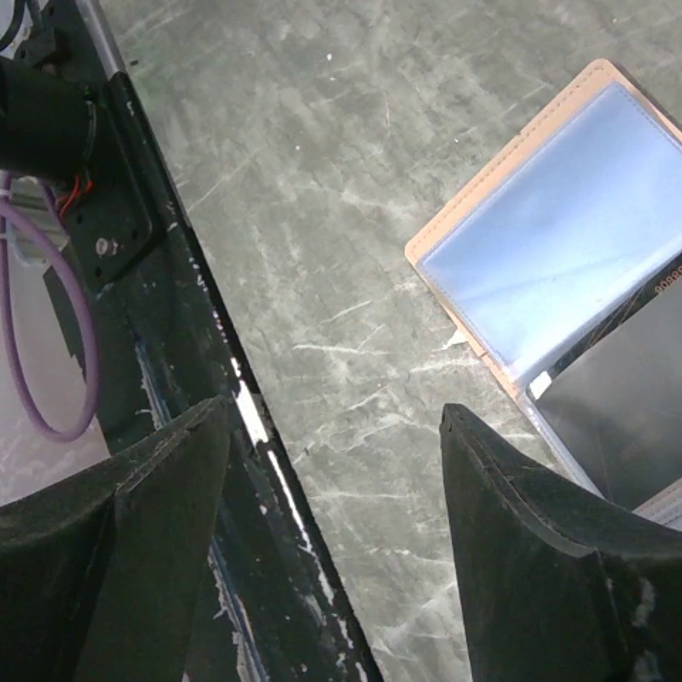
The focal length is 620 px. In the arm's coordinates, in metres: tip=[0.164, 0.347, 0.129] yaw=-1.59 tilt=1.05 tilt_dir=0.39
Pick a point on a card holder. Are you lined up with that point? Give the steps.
Card holder: at (537, 199)
Where the gripper would land if it went straight down: (507, 396)
Error right in the picture ≈ 0.020 m
Error up in the picture ≈ 0.072 m
Picture right, in the arm's axes = (cos(yaw), sin(yaw)) = (cos(-1.59), sin(-1.59)) = (-0.019, -1.000)
Picture up, in the arm's axes = (-sin(yaw), cos(yaw)) = (1.000, -0.019)
Move = error right × picture right + error up × picture up = 0.020 × (-0.019, -1.000) + 0.072 × (1.000, -0.019) = (0.072, -0.021) m
Target = tip + move = (0.164, 0.347) + (0.072, -0.021) = (0.236, 0.326) m
Length of the move = √(0.072² + (-0.021)²) = 0.075 m
Lined up (within 0.02 m)? 0.075 ≥ 0.02, so no
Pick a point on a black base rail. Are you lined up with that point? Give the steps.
Black base rail: at (168, 283)
Where the gripper would land if it went straight down: (507, 396)
Error right in the picture ≈ -0.198 m
Error up in the picture ≈ 0.059 m
Picture right, in the arm's axes = (cos(yaw), sin(yaw)) = (cos(-1.59), sin(-1.59)) = (-0.019, -1.000)
Picture up, in the arm's axes = (-sin(yaw), cos(yaw)) = (1.000, -0.019)
Move = error right × picture right + error up × picture up = -0.198 × (-0.019, -1.000) + 0.059 × (1.000, -0.019) = (0.063, 0.197) m
Target = tip + move = (0.164, 0.347) + (0.063, 0.197) = (0.227, 0.544) m
Length of the move = √(0.063² + 0.197²) = 0.207 m
Lined up (within 0.02 m)? 0.207 ≥ 0.02, so no
